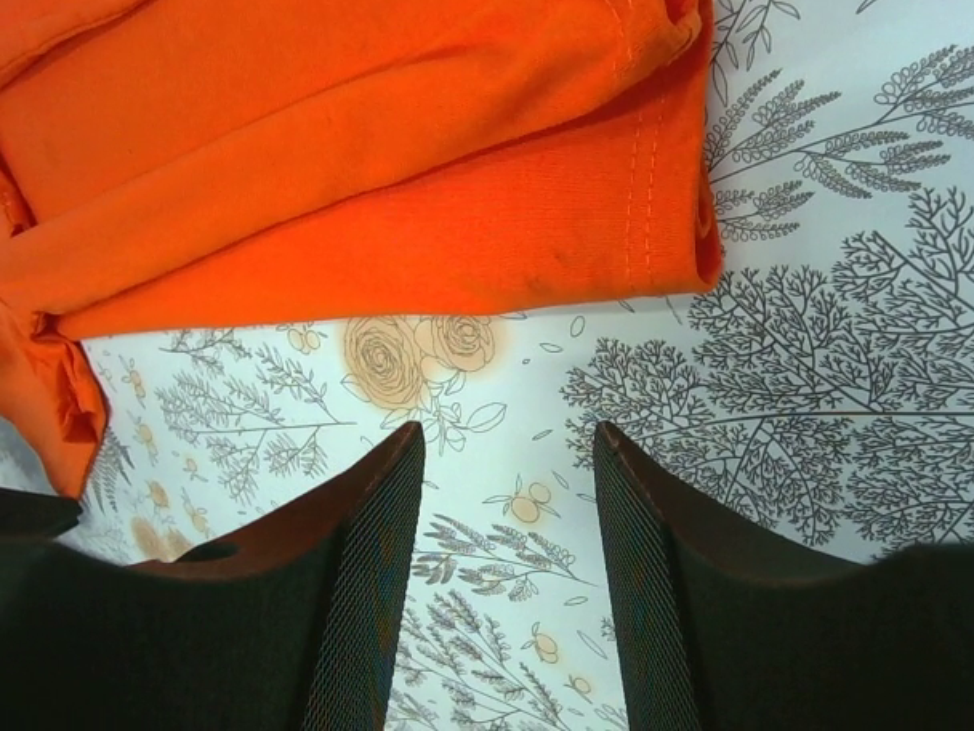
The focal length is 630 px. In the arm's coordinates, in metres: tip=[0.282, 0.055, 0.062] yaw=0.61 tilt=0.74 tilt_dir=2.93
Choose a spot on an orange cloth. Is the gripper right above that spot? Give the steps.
Orange cloth: pixel (244, 96)
Going straight down, the gripper lands at: (599, 365)
Error right in the picture ~ -0.144 m
Error up in the picture ~ 0.078 m
Picture right, in the arm's axes = (cos(yaw), sin(yaw)) = (cos(0.61), sin(0.61)) = (0.820, 0.573)
Picture up, in the arm's axes = (-sin(yaw), cos(yaw)) = (-0.573, 0.820)
Move = error right * picture right + error up * picture up = -0.144 * (0.820, 0.573) + 0.078 * (-0.573, 0.820) = (-0.163, -0.019) m
Target = tip + move = (0.282, 0.055) + (-0.163, -0.019) = (0.119, 0.036) m
Length of the move = sqrt((-0.163)**2 + (-0.019)**2) = 0.164 m
Lined up (within 0.02 m)? 0.164 >= 0.02, so no
